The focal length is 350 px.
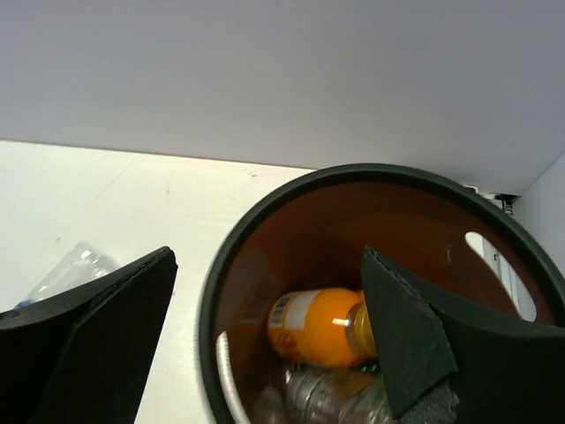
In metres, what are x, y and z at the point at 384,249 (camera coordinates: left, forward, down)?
(-0.077, 0.263, 0.025)

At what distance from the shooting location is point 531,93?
34.2 centimetres

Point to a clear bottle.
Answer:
(349, 396)

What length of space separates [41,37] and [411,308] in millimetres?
500

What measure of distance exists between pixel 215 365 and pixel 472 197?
0.565 ft

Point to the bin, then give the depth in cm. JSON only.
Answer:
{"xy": [371, 172], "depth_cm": 21.4}

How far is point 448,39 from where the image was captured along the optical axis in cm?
31.3

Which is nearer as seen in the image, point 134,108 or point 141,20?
point 141,20

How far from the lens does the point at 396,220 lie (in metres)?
0.240

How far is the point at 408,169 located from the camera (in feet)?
0.698

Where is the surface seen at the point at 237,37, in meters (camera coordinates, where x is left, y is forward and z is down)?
(0.046, 0.352, -0.184)

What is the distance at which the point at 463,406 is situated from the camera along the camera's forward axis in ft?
0.228

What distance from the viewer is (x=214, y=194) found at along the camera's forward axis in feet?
1.700

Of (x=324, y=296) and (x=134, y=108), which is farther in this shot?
(x=134, y=108)

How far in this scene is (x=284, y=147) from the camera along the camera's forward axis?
491mm

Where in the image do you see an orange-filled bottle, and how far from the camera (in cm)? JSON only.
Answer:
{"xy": [318, 329], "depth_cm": 25.0}

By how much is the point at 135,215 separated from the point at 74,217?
0.099 meters

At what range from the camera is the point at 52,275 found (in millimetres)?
481

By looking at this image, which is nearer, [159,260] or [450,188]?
[159,260]

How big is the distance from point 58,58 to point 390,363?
504 millimetres
